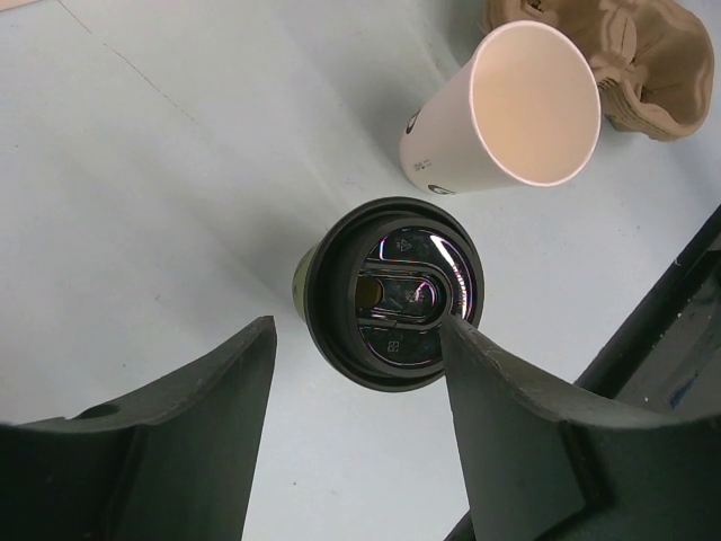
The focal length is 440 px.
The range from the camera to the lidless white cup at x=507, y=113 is 28 cm.
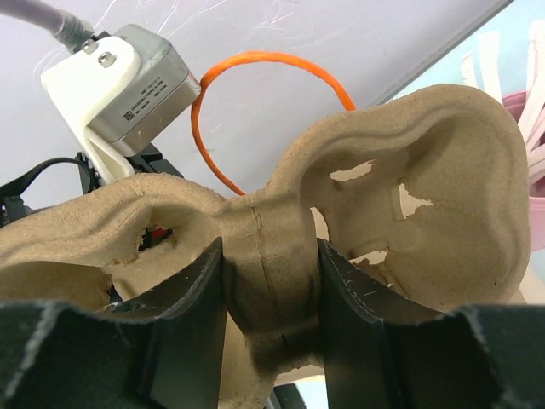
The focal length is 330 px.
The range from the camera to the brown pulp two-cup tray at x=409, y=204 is 15 cm.
